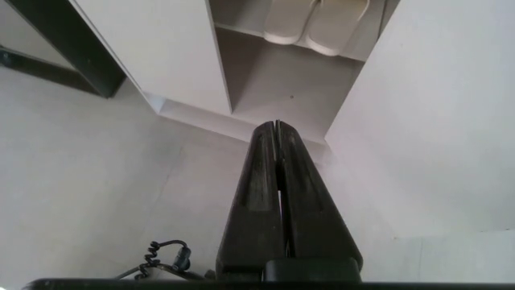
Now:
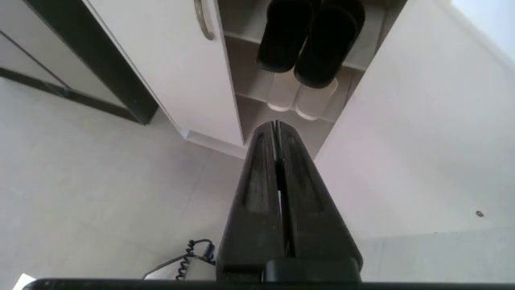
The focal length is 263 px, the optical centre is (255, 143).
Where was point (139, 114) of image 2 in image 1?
[100, 85]
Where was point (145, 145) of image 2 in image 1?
[107, 123]
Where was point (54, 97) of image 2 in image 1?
out of view
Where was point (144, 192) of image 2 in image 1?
[105, 181]
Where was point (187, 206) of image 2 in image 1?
[160, 198]
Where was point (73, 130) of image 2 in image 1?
[17, 107]
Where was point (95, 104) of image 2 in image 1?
[45, 74]
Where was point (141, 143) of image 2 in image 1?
[102, 121]
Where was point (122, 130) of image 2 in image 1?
[80, 105]
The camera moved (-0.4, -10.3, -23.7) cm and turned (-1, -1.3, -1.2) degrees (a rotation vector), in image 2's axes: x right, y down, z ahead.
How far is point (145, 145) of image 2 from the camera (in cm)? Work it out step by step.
In image 1: (107, 123)
Lens distortion: small
Without the rotation = (107, 123) rotated by (1, 1.3, 1.2) degrees = (115, 116)
Shift in x = 115 - 145 = -30 px
Pixels from centre = 115 - 255 = -140 px
Depth = (focal length * move right - pixels from centre * move ahead) / shift = (263 * (-0.4) - (-140) * (-23.7)) / (-30) = (-105.2 - 3318) / (-30) = -3423.2 / (-30) = 114.1 cm
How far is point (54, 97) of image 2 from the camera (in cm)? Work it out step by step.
In image 1: out of view, so can't triangulate
Depth ≈ 125.8 cm
